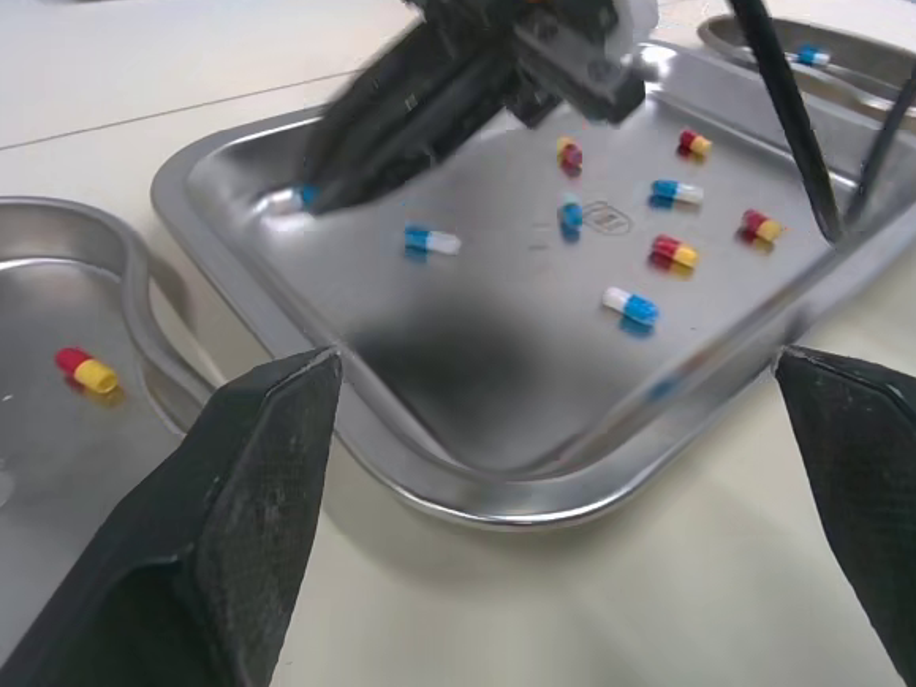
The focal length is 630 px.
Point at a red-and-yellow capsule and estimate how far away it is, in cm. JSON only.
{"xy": [757, 227], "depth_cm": 26.1}
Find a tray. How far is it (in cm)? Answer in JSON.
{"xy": [500, 401], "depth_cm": 18.6}
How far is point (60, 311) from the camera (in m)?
0.19
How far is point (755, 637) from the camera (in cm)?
14.0
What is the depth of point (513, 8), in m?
0.16
